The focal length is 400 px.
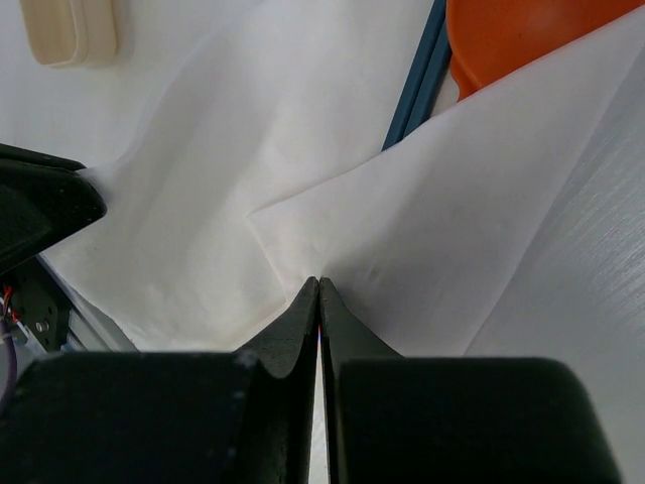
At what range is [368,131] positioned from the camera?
136mm

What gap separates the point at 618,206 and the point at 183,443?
11.7cm

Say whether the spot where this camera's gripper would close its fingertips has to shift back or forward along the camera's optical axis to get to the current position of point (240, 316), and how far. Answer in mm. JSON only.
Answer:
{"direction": "forward", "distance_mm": 46}

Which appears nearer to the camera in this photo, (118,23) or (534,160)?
(534,160)

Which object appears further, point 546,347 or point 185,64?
point 185,64

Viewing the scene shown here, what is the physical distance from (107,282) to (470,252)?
9.02 inches

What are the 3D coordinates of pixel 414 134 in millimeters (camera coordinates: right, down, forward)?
(28, -33, 122)

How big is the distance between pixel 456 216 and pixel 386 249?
0.086 feet

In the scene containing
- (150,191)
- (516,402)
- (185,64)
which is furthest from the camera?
(150,191)

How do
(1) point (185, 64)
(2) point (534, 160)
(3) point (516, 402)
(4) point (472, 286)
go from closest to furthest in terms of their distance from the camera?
(3) point (516, 402) < (2) point (534, 160) < (4) point (472, 286) < (1) point (185, 64)

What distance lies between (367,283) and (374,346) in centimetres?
6.0

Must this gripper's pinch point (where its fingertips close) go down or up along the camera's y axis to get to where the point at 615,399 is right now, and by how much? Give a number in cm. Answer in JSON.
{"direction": "down", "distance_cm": 2.8}

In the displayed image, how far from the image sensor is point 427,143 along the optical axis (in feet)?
0.392

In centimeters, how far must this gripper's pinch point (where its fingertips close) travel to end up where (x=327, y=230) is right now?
2.3

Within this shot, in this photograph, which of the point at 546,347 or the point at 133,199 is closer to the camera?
the point at 546,347

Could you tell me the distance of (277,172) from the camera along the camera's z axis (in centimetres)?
15.9

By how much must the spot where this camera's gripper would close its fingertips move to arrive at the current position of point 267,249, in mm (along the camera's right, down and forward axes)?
(-22, -15, 22)

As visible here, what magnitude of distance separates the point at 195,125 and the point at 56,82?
12.7cm

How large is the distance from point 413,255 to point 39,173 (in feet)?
0.354

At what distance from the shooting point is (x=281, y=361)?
2.97 inches

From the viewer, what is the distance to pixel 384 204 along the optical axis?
0.133m

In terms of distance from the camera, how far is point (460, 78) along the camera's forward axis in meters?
0.110

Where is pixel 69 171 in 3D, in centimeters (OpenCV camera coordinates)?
(-6.5, -1.8, 9.9)

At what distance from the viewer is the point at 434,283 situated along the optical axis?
13.5cm

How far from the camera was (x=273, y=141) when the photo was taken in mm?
157

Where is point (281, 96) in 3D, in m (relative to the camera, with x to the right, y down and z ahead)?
(-0.016, -0.055, 0.150)

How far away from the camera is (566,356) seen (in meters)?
0.119
